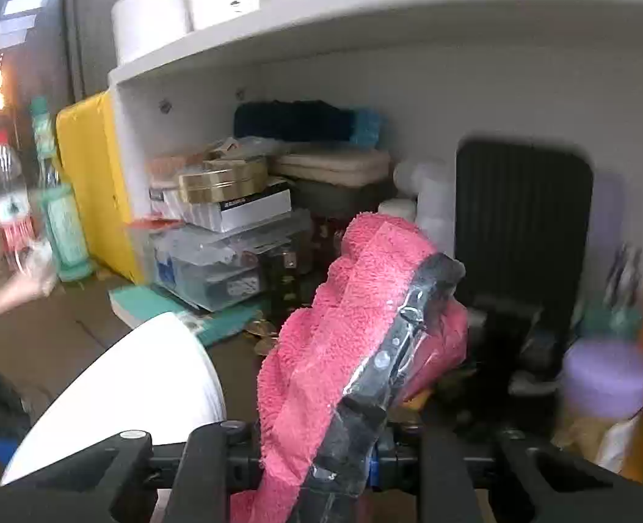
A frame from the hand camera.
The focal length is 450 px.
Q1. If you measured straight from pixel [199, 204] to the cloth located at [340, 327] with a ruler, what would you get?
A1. 29.1 cm

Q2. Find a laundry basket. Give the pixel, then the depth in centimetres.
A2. I don't see the laundry basket anywhere in the frame.

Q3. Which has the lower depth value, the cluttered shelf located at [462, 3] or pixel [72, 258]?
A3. The cluttered shelf located at [462, 3]

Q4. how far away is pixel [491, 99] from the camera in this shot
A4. 32.6 cm

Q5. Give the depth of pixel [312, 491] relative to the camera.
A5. 8.8 cm

